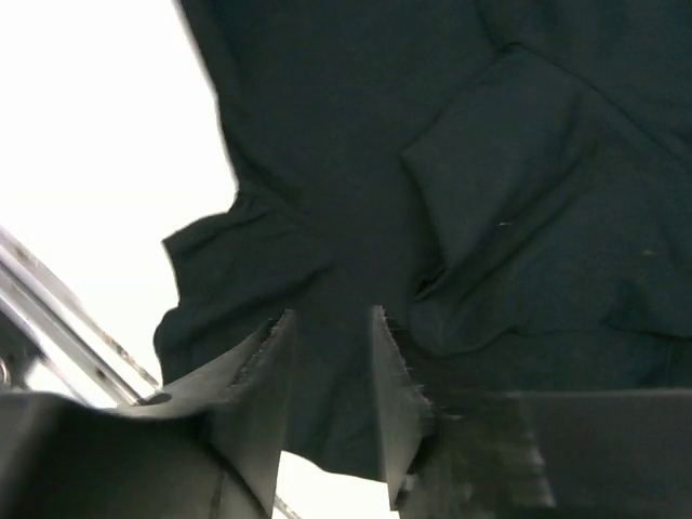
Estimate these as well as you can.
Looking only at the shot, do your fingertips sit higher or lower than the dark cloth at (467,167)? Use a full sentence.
In the shot, the fingertips appear lower than the dark cloth at (467,167).
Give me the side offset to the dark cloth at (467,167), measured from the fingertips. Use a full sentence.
Measured left/right from the fingertips, the dark cloth at (467,167) sits 7.5 centimetres right.
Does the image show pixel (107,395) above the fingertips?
No.
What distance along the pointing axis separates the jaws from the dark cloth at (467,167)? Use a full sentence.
Counting only the direction the gripper points, the dark cloth at (467,167) is ahead of the jaw tips by 11.9 centimetres.
